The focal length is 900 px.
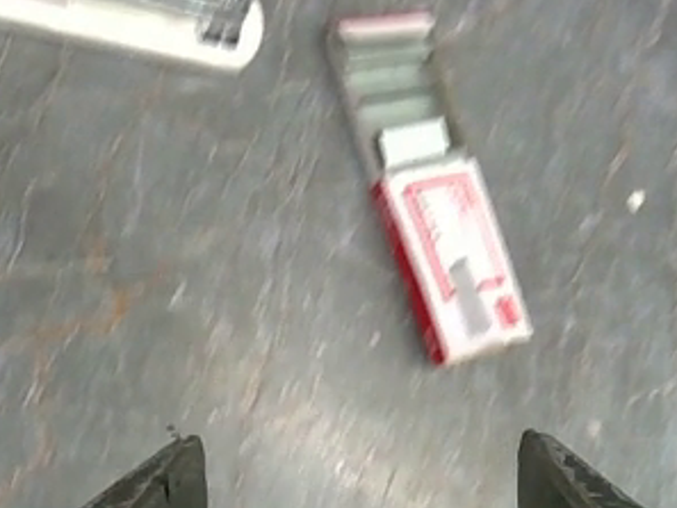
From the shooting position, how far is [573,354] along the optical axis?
34.0 centimetres

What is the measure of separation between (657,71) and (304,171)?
176 millimetres

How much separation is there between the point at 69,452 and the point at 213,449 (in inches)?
1.71

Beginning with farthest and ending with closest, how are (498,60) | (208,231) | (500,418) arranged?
(498,60) → (500,418) → (208,231)

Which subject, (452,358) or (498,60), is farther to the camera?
(498,60)

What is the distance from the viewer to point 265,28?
0.324 metres

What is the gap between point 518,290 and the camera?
338 millimetres

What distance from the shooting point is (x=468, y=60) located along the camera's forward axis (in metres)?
0.354

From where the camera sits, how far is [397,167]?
1.047ft

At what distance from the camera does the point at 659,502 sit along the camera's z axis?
0.339m

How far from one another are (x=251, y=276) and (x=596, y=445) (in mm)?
148

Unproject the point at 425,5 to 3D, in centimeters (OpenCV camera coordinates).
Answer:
(3.4, -9.5, 35.3)

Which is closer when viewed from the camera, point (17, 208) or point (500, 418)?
point (17, 208)

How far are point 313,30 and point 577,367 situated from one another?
0.160 metres

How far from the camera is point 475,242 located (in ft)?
1.034

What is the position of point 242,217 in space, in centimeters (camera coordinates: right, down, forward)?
(-3.2, -1.2, 30.3)

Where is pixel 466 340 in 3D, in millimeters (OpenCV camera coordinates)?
(43, 30, 302)

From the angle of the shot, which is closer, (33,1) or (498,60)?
(33,1)

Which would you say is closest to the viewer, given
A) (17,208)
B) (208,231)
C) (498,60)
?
(17,208)

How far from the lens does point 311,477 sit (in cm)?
28.9

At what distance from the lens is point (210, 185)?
0.301 m

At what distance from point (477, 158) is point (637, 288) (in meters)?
0.086

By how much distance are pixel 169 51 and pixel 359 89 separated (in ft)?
0.222
